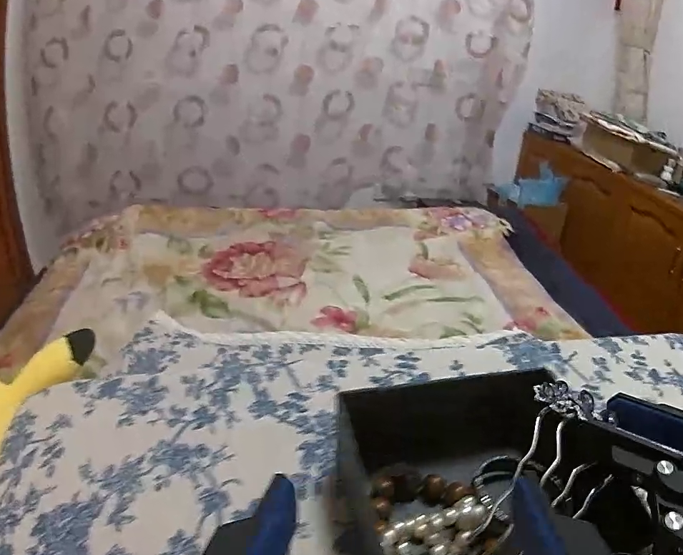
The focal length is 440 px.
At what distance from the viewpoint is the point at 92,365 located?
64.1 centimetres

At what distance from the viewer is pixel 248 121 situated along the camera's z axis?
1.85 meters

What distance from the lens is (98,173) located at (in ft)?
5.83

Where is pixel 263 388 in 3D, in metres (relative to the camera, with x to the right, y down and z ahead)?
(-0.055, 0.075, 0.295)

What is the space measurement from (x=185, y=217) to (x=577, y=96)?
2.02m

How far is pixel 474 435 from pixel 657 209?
5.025ft

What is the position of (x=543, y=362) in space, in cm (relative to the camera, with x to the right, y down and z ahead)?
(16.7, 6.6, 33.2)

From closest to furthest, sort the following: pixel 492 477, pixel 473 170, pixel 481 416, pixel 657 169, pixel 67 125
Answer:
pixel 492 477 < pixel 481 416 < pixel 657 169 < pixel 67 125 < pixel 473 170

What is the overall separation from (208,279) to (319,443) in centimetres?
80.9

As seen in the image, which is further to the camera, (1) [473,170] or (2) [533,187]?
(1) [473,170]

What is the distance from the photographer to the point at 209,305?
35.23 inches

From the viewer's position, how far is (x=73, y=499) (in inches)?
8.06

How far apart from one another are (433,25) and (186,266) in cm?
153.3

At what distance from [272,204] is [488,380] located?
1914 millimetres

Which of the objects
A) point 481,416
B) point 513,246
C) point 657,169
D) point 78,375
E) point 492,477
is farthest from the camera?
point 657,169

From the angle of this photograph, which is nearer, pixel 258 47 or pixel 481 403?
pixel 481 403

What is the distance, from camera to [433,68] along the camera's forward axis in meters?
1.86

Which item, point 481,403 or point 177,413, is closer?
point 481,403

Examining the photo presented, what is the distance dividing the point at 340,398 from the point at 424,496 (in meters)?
0.07

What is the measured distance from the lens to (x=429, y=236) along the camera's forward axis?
125.1cm

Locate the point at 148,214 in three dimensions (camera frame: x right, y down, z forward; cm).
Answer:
(-57.7, -21.0, 122.6)

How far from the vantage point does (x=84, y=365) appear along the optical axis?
0.53 m

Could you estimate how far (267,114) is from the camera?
1853mm
